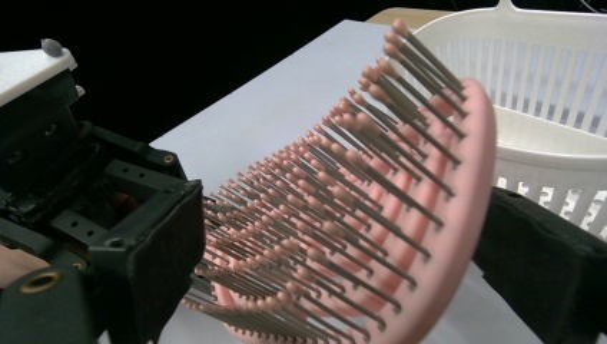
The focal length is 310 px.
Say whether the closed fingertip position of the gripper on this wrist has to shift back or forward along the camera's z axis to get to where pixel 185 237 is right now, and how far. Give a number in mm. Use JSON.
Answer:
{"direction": "back", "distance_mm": 35}

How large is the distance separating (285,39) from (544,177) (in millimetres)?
1052

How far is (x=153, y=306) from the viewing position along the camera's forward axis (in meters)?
0.07

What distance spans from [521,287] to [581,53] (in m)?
0.18

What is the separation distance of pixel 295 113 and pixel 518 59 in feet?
0.78

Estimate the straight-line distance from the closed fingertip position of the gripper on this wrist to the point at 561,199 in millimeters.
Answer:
98

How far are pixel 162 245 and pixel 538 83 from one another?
242 mm

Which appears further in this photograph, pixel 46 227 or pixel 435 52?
pixel 435 52

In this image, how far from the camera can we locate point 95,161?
0.483 feet

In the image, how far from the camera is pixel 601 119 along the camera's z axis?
0.19 meters

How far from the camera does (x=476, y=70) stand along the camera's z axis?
0.23m

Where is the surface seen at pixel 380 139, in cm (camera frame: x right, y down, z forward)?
(1.6, -0.6, 6.3)

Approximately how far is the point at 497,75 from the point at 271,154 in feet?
0.73

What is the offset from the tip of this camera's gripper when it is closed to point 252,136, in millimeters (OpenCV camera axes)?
(-71, -49, 271)

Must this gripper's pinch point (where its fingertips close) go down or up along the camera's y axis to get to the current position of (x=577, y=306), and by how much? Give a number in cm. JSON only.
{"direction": "down", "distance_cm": 1.9}

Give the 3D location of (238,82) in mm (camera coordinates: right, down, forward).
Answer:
(-217, -300, 1044)

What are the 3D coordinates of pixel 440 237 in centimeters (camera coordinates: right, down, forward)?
(2.5, 1.2, 5.7)

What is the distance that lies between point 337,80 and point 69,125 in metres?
0.32

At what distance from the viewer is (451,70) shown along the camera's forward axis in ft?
0.78

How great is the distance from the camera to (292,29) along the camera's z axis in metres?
1.05

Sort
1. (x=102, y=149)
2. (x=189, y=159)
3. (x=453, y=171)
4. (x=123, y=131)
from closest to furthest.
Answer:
(x=453, y=171) → (x=102, y=149) → (x=189, y=159) → (x=123, y=131)

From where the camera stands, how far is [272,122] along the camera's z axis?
1.285 ft

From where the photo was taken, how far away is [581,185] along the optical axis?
0.385ft

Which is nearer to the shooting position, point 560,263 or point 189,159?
point 560,263

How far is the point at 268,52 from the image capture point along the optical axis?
105.0 cm

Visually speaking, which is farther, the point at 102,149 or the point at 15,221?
the point at 102,149

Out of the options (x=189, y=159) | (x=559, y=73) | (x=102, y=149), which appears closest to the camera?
(x=102, y=149)
